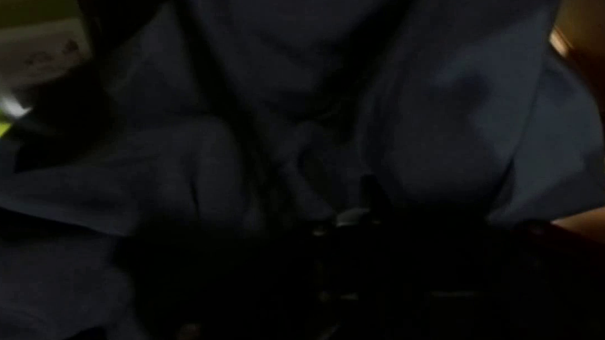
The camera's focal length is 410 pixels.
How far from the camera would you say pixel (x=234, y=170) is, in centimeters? Approximately 15.7 cm.
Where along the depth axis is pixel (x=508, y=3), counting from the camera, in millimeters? Its depth is about 119 mm.
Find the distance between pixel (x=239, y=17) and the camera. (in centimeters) That's 15.1 cm.
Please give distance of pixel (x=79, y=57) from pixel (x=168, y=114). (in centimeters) 4.7 cm or so.
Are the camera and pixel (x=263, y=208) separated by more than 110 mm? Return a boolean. true
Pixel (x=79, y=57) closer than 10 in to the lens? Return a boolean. true
